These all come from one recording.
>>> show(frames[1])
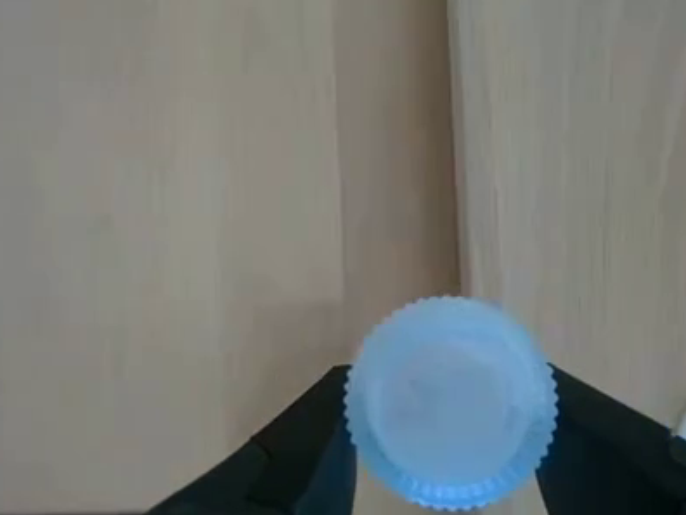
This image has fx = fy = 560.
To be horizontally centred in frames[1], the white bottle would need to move left.
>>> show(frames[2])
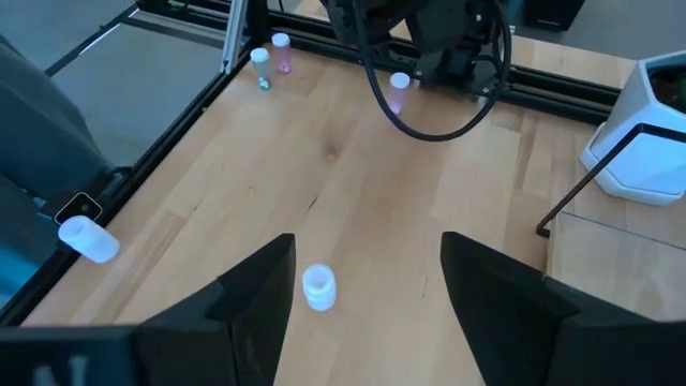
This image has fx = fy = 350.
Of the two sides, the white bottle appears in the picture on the left.
